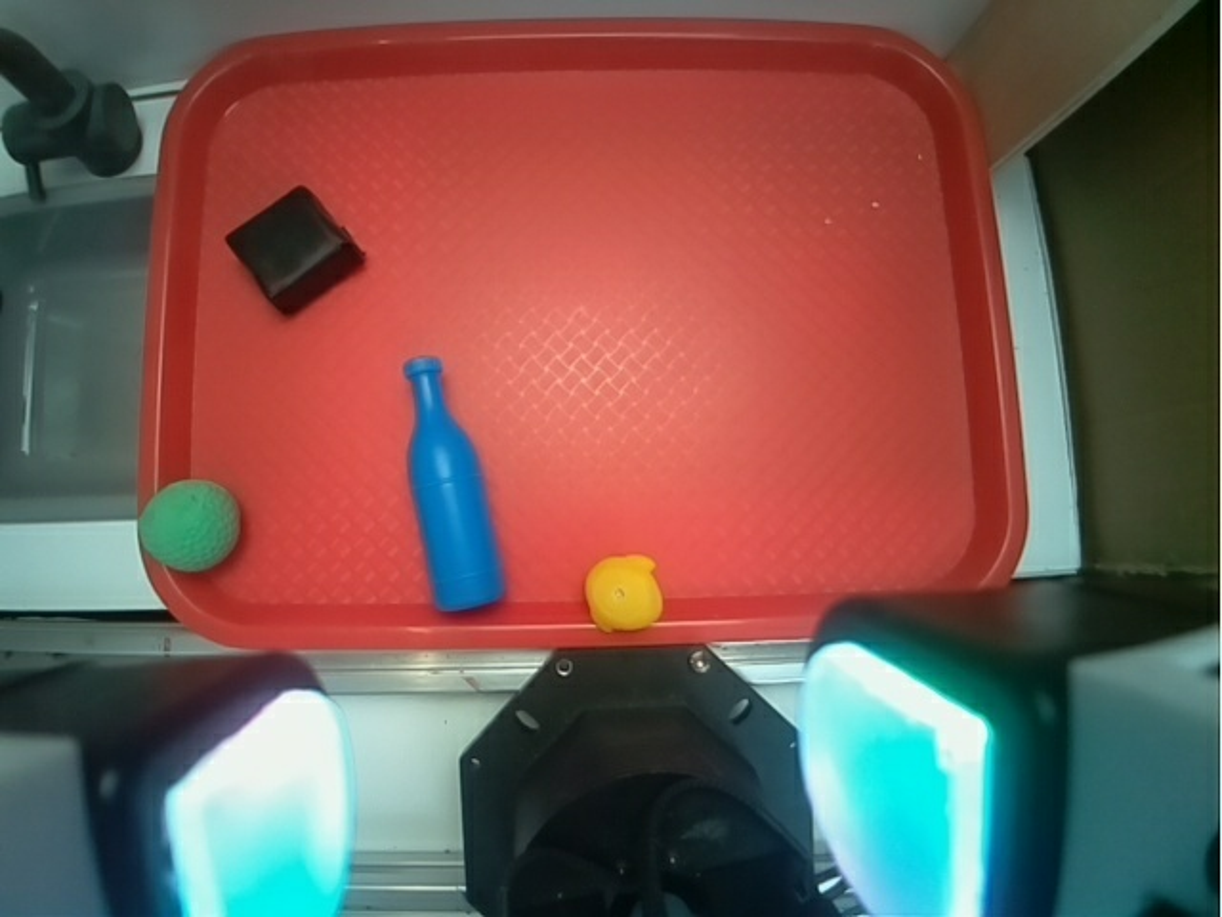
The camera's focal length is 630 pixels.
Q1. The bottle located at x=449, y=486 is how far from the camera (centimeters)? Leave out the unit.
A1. 27.4

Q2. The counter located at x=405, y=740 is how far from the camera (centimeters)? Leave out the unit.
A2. 29.0

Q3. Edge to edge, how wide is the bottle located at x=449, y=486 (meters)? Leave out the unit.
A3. 0.032

